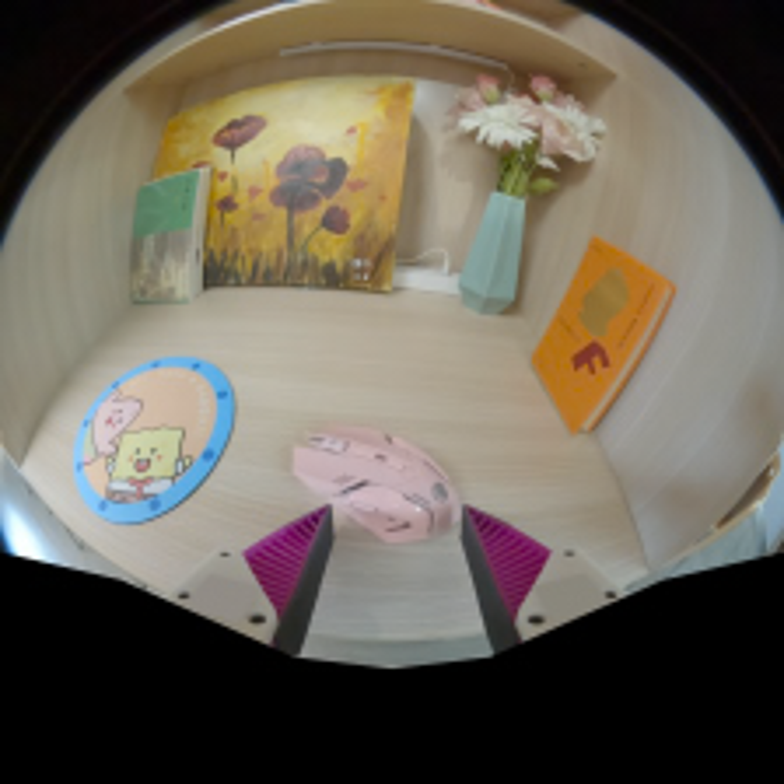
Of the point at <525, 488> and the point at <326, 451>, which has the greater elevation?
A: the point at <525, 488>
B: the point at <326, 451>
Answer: B
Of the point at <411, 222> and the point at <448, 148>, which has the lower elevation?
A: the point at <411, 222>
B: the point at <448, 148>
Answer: A
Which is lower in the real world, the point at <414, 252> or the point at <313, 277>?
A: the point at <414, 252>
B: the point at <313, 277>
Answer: B
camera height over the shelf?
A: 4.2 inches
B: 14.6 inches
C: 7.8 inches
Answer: C
